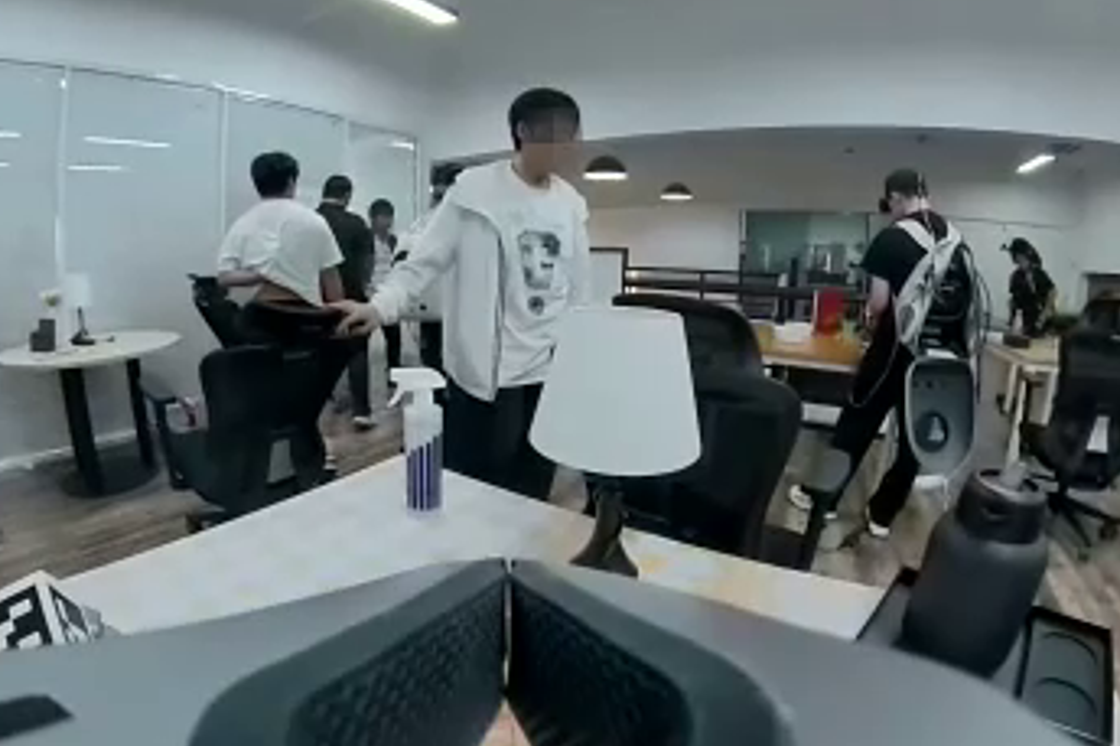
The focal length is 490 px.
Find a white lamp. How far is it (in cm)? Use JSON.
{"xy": [620, 392], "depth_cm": 53.7}
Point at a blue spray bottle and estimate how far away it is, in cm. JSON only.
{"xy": [421, 431], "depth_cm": 75.4}
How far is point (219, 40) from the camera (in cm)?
289.0
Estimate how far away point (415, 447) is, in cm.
75.5
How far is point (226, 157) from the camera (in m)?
3.084
